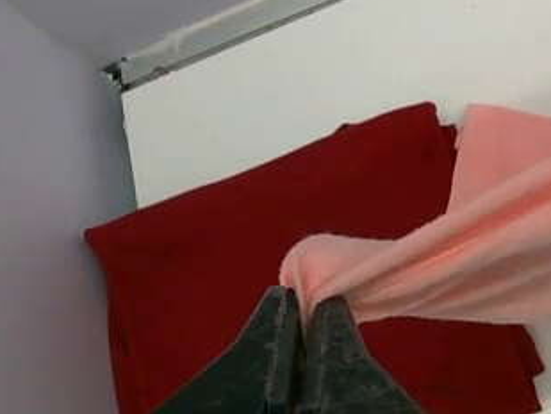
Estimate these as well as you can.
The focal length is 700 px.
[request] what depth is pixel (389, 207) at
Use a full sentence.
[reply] Measured from the camera, pixel (389, 207) is 0.459 metres away.
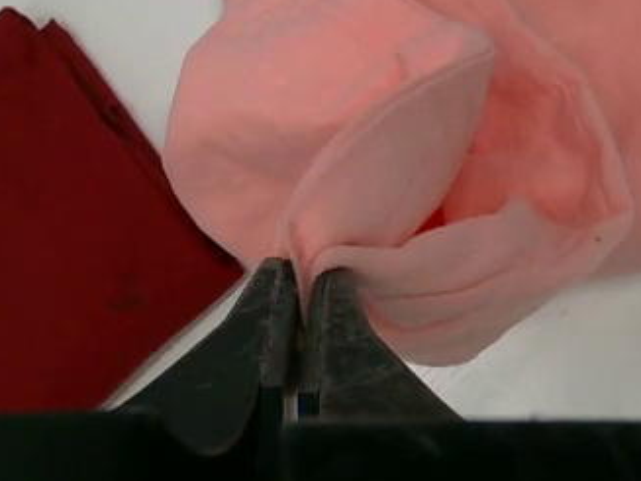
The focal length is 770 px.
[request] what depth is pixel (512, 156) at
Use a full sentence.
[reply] Measured from the camera, pixel (512, 156) is 0.294 metres away.
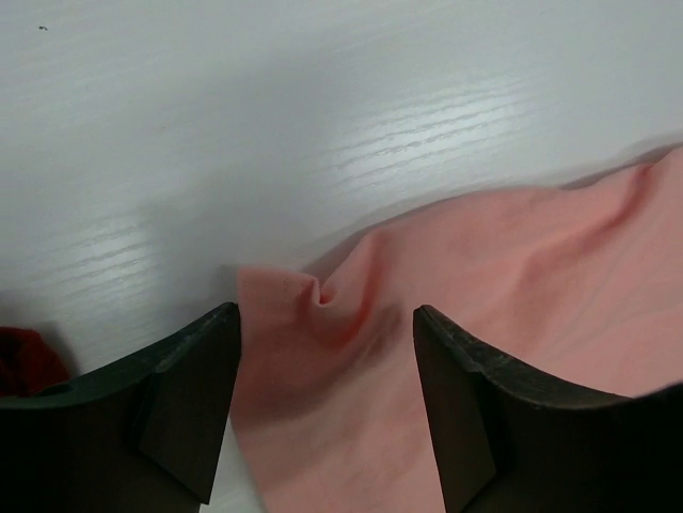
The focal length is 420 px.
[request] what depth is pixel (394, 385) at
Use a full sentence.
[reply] Measured from the camera, pixel (394, 385) is 0.178 metres away.
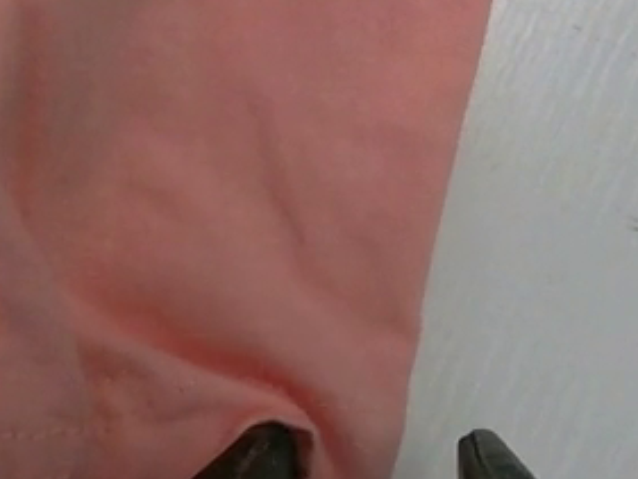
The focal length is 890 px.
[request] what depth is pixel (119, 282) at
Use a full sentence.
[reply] Measured from the camera, pixel (119, 282) is 0.141 metres away.
